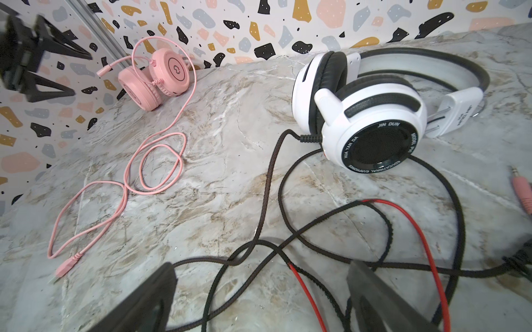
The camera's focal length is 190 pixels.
whats the distance gripper tips -> the white headphones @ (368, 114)
15.0 cm
